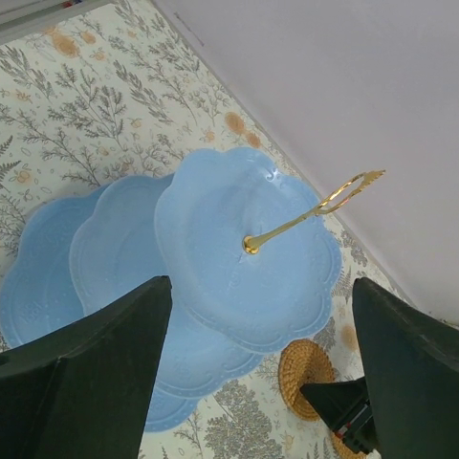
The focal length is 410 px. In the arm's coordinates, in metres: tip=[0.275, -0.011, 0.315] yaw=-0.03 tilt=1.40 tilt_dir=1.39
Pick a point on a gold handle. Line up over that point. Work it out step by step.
Gold handle: at (253, 241)
Going straight down, the gripper lands at: (42, 377)
Gap right in the image ≈ 0.075 m
Gap up in the image ≈ 0.079 m
Image right, in the arm's axes = (cos(yaw), sin(yaw)) = (cos(-0.03), sin(-0.03)) = (1.000, -0.030)
Image up, in the arm's axes = (-sin(yaw), cos(yaw)) = (0.030, 1.000)
Move = gap right · image right + gap up · image up = 0.075 · (1.000, -0.030) + 0.079 · (0.030, 1.000) = (0.077, 0.077) m
Target = tip + move = (0.275, -0.011) + (0.077, 0.077) = (0.352, 0.066) m
Length of the move = √(0.077² + 0.077²) = 0.109 m
Lined up before moving (within 0.02 m)? 0.109 ≥ 0.02, so no
